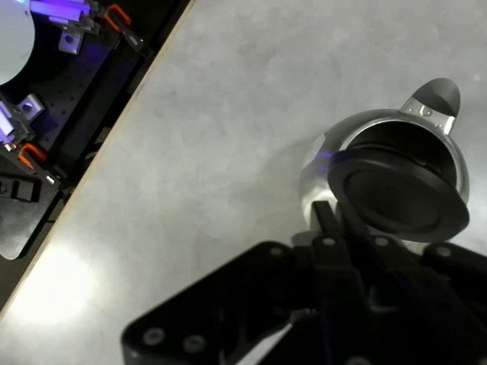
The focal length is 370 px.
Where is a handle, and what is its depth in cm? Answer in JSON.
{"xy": [431, 104], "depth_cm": 28.9}
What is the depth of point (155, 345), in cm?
8.1
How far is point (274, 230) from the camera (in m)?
0.491
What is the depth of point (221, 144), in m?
0.514
